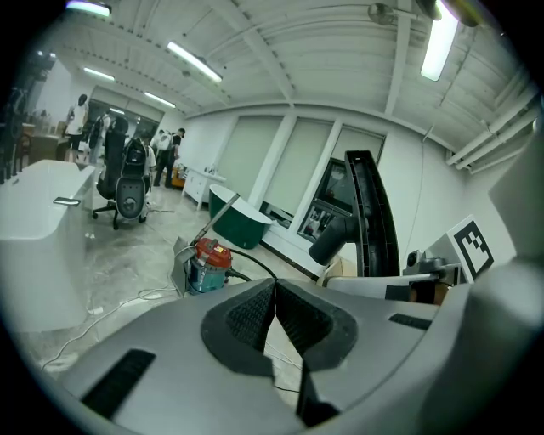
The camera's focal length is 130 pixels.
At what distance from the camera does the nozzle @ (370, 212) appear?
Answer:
15.5 cm
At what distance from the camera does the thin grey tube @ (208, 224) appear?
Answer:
79.4 cm
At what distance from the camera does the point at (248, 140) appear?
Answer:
270.4 cm
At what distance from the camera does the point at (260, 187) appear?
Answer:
234.3 cm
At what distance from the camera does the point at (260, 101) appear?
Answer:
227.0 cm
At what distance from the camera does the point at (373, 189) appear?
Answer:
16.4 cm
